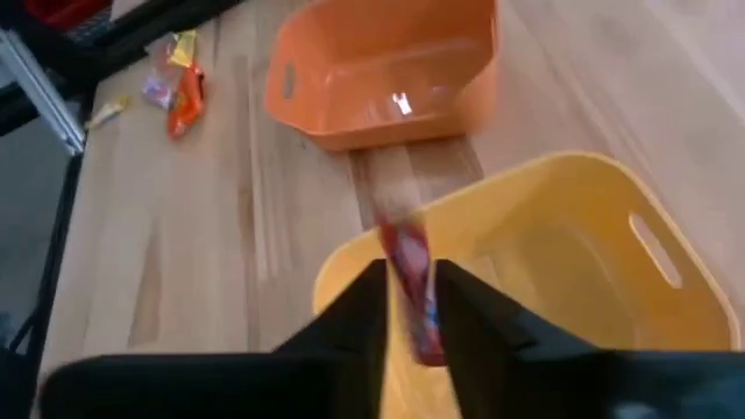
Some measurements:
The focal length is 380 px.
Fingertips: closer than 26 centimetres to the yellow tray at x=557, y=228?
Yes

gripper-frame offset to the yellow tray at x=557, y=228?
3.4 inches right, 1.0 inches down, 3.6 inches forward

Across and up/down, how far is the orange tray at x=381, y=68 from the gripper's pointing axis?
0.4 inches left, 2.2 inches up

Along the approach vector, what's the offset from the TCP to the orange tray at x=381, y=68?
9.3 inches

